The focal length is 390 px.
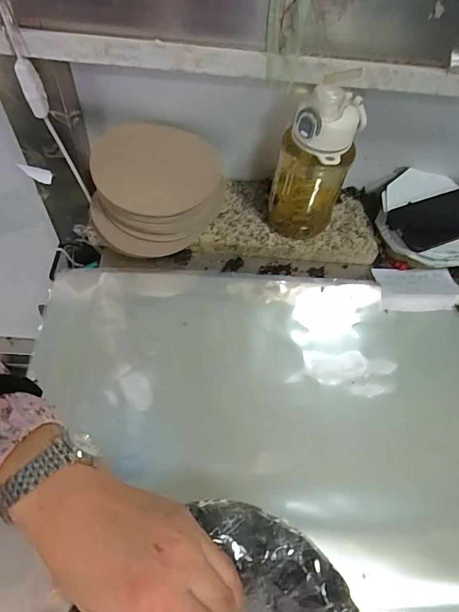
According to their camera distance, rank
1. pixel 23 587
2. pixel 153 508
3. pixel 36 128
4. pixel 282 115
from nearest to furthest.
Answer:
1. pixel 153 508
2. pixel 23 587
3. pixel 36 128
4. pixel 282 115

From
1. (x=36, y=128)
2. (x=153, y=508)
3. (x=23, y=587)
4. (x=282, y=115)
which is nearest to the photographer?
(x=153, y=508)

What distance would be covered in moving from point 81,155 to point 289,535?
516 mm

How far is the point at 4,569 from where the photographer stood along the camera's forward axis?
1.224 feet

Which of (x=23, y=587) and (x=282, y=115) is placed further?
(x=282, y=115)

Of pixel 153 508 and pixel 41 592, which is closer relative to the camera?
pixel 153 508

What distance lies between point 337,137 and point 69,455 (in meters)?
0.404

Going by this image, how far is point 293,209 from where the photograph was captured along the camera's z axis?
523 millimetres

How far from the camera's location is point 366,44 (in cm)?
41.1

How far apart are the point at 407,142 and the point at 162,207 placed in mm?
373

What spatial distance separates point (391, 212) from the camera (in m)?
0.553

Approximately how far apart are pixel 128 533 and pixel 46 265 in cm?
67.9

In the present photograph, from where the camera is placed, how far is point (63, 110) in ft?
1.520

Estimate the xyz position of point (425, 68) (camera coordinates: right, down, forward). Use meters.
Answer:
(0.210, -0.255, 0.420)

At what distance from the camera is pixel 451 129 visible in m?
0.549

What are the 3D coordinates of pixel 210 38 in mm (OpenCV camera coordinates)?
(-20, -276, 403)

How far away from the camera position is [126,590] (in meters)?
0.204

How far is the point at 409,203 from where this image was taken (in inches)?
22.02

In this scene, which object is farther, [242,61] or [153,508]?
[242,61]

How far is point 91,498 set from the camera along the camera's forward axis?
237 mm

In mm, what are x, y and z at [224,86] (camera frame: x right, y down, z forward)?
(-6, -270, 483)

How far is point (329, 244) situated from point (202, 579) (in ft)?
1.450

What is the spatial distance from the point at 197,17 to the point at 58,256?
41.5 centimetres
